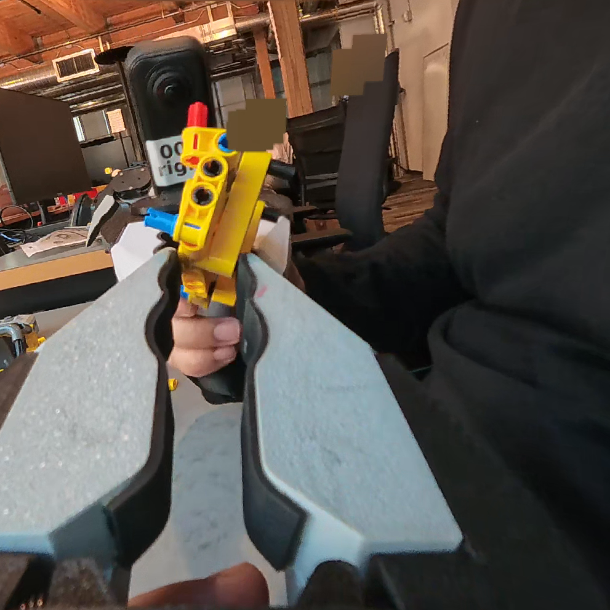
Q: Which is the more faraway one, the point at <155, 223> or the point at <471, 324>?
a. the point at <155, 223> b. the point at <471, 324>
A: b. the point at <471, 324>
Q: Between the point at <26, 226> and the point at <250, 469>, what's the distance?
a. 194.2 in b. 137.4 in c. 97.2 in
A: b. 137.4 in
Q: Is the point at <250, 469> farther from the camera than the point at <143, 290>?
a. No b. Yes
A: a. No
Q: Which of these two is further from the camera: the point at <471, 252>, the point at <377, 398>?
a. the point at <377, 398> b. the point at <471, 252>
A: b. the point at <471, 252>
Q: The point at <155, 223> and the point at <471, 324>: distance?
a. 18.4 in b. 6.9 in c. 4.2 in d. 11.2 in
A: b. 6.9 in
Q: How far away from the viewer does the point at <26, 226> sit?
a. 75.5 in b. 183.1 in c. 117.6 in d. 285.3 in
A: c. 117.6 in
